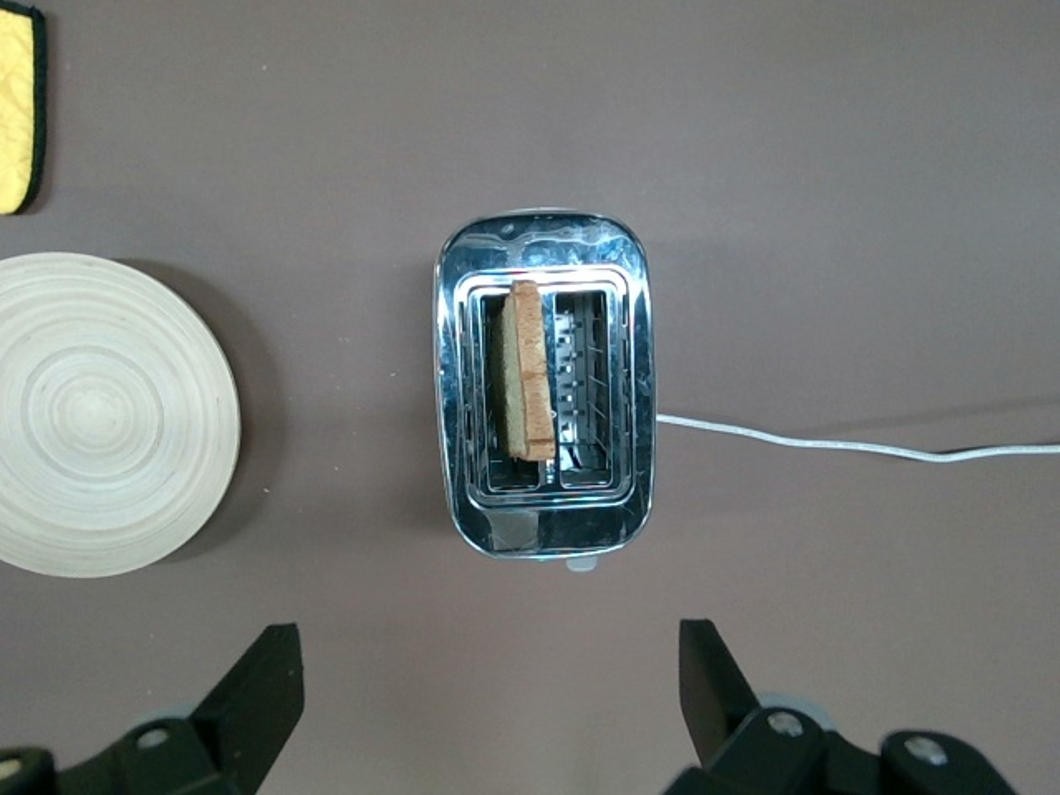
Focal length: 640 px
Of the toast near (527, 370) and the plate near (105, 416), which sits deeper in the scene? I think the plate.
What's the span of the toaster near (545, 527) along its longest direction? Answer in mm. About 247 millimeters, I think.
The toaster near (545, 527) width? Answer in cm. Around 15.5 centimeters, I'd say.
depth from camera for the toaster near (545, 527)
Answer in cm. Roughly 46.2 centimeters from the viewpoint.
